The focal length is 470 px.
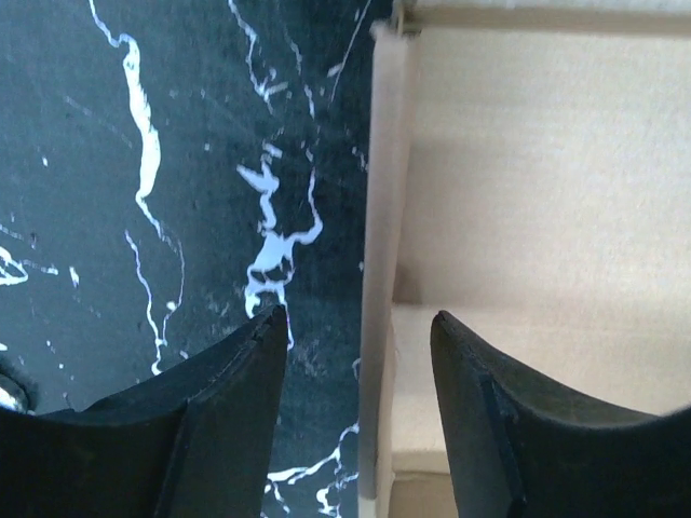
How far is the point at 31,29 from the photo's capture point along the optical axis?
0.447ft

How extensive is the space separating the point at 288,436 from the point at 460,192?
133mm

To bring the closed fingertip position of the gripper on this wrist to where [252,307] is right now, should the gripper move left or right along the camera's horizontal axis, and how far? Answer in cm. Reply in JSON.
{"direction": "left", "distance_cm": 3.8}

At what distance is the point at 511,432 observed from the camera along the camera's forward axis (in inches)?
2.67

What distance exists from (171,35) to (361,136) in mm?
60

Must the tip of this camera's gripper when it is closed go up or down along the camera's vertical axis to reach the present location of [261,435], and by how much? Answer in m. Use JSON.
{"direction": "down", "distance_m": 0.024}

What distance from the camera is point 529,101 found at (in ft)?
0.421

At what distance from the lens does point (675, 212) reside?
0.139 meters

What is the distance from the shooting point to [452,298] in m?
0.162

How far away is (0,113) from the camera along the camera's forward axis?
14.9cm

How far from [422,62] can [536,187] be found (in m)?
0.050

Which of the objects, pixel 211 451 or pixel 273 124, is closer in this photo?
pixel 211 451

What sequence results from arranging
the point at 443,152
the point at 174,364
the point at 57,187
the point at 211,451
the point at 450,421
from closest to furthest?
the point at 211,451, the point at 450,421, the point at 443,152, the point at 57,187, the point at 174,364

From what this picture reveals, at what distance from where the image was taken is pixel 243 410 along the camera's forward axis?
0.320ft

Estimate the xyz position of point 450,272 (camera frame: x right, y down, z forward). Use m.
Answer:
(0.036, 0.005, 0.157)

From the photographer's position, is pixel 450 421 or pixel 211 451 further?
pixel 450 421

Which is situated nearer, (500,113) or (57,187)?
(500,113)

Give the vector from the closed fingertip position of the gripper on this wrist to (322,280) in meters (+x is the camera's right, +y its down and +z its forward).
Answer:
(-0.012, -0.012, 0.017)

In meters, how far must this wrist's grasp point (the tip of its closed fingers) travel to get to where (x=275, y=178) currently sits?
0.052

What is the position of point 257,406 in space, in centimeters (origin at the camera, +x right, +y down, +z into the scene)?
(-2.0, 3.4, 10.9)

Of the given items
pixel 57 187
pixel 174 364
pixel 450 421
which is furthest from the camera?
pixel 174 364

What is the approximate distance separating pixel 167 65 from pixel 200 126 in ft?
0.062

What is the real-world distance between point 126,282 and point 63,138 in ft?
0.177

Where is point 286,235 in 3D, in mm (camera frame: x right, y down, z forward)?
(-20, -8, 159)

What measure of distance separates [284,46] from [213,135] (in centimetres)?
3.5

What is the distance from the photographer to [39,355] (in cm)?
20.0

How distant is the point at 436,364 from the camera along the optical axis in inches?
5.17
